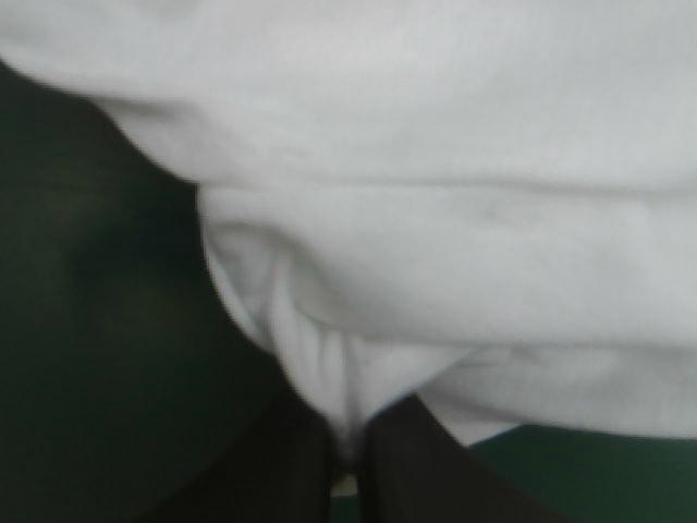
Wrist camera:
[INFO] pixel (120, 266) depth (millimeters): 104
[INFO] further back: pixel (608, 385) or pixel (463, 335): pixel (608, 385)
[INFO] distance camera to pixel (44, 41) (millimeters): 84
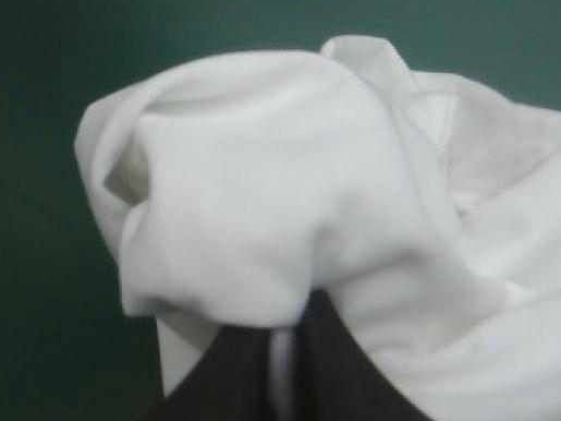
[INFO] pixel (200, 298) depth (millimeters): 93
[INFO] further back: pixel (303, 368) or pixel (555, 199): pixel (555, 199)
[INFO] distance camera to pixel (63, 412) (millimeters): 206
